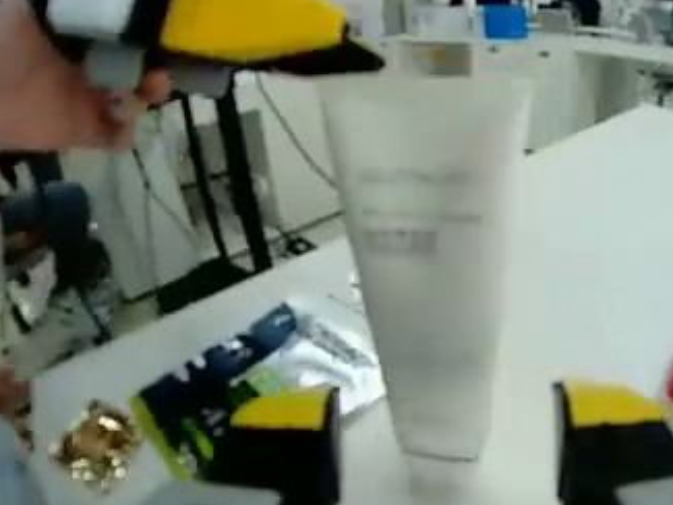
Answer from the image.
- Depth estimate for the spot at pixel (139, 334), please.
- approximately 0.345 m
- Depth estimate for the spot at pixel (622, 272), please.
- approximately 0.306 m
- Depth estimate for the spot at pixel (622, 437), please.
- approximately 0.068 m
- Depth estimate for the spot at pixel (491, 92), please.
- approximately 0.099 m
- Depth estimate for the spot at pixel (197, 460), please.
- approximately 0.229 m
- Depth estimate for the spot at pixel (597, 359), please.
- approximately 0.241 m
